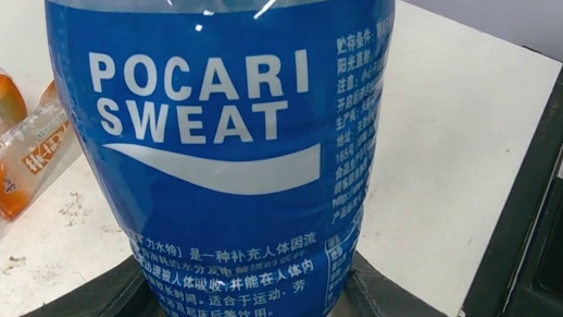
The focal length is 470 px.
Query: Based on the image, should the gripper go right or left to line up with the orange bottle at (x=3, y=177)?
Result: left
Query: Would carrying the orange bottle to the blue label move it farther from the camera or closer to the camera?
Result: closer
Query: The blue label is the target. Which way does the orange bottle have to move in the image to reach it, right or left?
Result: right
